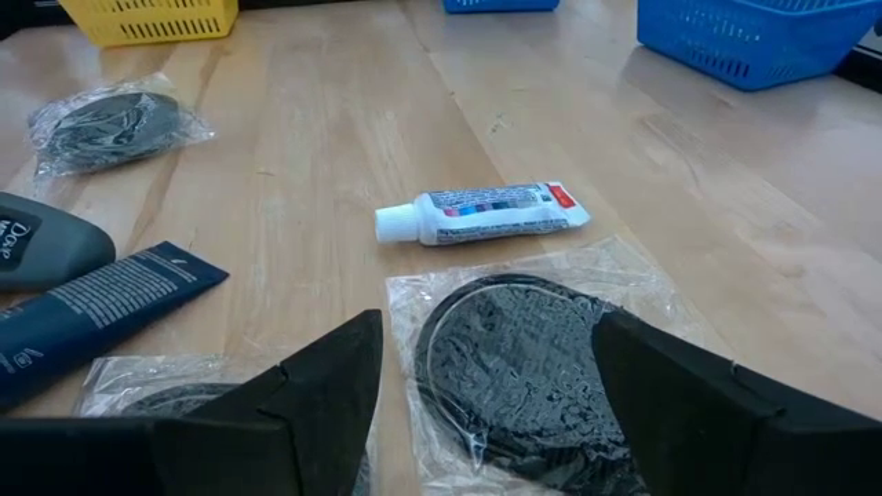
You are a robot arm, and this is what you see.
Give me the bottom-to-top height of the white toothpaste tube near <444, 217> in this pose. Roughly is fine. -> 2 cm
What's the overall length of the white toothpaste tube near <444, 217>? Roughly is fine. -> 10 cm
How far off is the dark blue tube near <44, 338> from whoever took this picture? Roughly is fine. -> 16 cm
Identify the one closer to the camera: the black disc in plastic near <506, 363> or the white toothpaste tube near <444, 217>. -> the black disc in plastic
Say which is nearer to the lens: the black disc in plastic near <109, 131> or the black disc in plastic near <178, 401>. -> the black disc in plastic near <178, 401>
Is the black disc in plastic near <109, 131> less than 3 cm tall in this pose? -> yes
